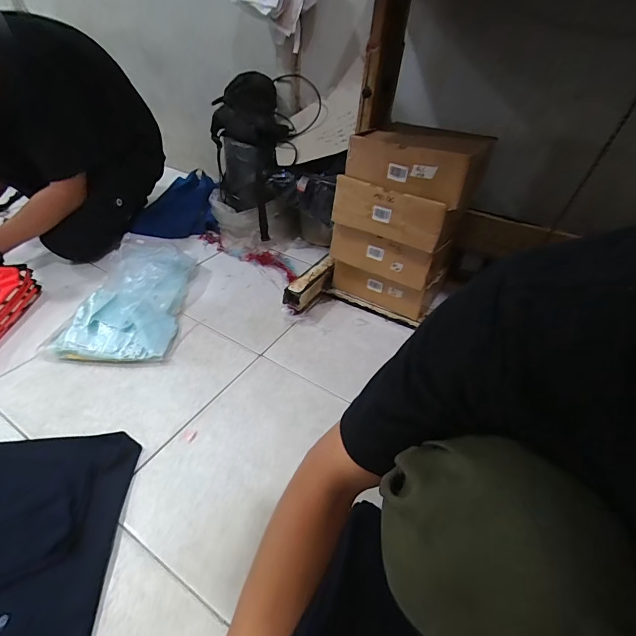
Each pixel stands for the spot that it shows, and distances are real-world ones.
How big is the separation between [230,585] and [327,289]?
26.53 inches

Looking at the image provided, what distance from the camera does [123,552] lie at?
0.517 m

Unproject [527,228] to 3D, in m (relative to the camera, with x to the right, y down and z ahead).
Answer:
(0.500, -0.213, 0.857)

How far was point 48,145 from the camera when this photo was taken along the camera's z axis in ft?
3.333

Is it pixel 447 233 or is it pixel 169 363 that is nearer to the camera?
pixel 169 363

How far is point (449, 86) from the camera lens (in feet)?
3.066

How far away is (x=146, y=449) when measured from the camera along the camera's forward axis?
637mm

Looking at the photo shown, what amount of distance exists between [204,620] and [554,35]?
1.153 meters

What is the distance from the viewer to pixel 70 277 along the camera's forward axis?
0.990m

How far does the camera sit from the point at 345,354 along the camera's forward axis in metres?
0.832

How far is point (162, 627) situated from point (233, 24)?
1.377m

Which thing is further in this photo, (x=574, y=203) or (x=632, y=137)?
(x=574, y=203)

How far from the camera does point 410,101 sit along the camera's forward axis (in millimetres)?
974

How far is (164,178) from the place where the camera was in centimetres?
153.3

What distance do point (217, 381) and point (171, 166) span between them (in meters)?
1.152

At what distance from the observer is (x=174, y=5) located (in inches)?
42.67

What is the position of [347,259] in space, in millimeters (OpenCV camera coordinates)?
(73, -146, 889)

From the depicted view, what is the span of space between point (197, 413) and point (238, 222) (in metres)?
0.616

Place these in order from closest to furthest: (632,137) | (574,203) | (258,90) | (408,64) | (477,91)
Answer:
(632,137) → (574,203) → (408,64) → (477,91) → (258,90)

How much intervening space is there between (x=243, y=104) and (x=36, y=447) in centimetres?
100.4

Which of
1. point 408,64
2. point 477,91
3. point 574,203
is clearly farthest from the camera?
point 477,91

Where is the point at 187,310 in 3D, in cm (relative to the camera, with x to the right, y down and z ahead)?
(-33.3, -1.8, 91.4)
